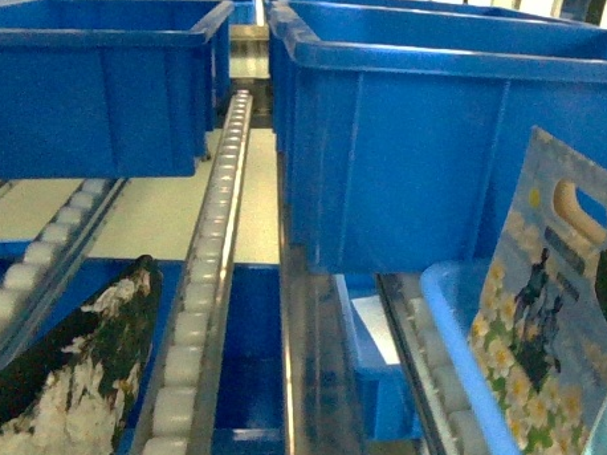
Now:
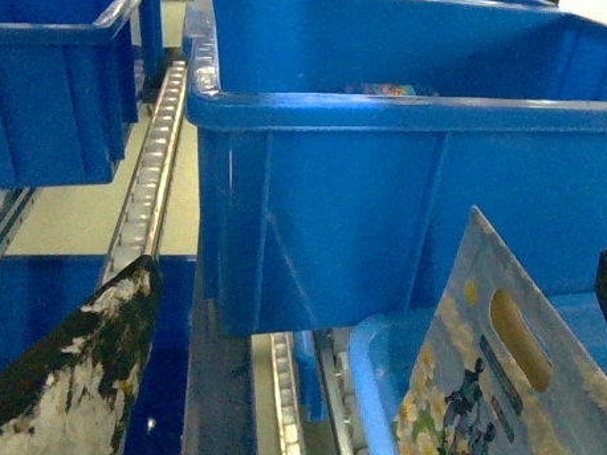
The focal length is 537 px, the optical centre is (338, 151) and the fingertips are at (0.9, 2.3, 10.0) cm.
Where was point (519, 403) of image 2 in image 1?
[581, 264]
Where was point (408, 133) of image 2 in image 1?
[475, 79]
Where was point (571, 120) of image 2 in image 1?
out of view
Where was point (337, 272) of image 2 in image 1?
[410, 221]
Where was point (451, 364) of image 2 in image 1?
[519, 266]
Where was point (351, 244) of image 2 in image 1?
[424, 189]
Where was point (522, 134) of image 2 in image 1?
[574, 86]
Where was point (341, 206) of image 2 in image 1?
[416, 149]
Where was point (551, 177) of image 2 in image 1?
[601, 130]
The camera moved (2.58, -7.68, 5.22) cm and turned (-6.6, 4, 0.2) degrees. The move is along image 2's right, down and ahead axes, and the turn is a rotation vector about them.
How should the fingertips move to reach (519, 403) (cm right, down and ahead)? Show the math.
Same point in image 1: (581, 264)
Lens distortion: small
With the camera's turn undone = (581, 264) rotated by (6.6, -4, -0.2) degrees = (534, 198)
Disparity in y = 198 − 403 = -205 px
Pixels from centre = 198 − 151 = 47 px
Depth = (focal length × move down − pixels from centre × move ahead) / disparity = (537 × (-7.68) − 47 × 5.22) / (-205) = (-4124.16 − 245.34) / (-205) = -4369.5 / (-205) = 21.3 cm
Right of the camera = (x − centre x) × depth / focal length = (519 − 338) × 21.3 / 537 = 7.2 cm
Down from the camera = (y − centre y) × depth / focal length = (403 − 151) × 21.3 / 537 = 10.0 cm
Offset = (right, down, depth) − fingertips = (7.2, 10.0, 21.3) − (0.9, 2.3, 10.0) = (6.3, 7.7, 11.3) cm
Between the fingers? no
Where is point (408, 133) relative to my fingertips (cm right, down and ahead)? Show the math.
Same point in image 1: (475, 79)
Lens distortion: small
With the camera's turn undone = (475, 79) rotated by (6.6, -4, -0.2) degrees = (438, 16)
Disparity in y = 16 − 133 = -117 px
Pixels from centre = 16 − 151 = -135 px
Depth = (focal length × move down − pixels from centre × move ahead) / disparity = (537 × (-7.68) − (-135) × 5.22) / (-117) = (-4124.16 − (-704.7)) / (-117) = -3419.46 / (-117) = 29.2 cm
Right of the camera = (x − centre x) × depth / focal length = (408 − 338) × 29.2 / 537 = 3.8 cm
Down from the camera = (y − centre y) × depth / focal length = (133 − 151) × 29.2 / 537 = -1.0 cm
Offset = (right, down, depth) − fingertips = (3.8, -1.0, 29.2) − (0.9, 2.3, 10.0) = (2.9, -3.3, 19.2) cm
Between the fingers? no
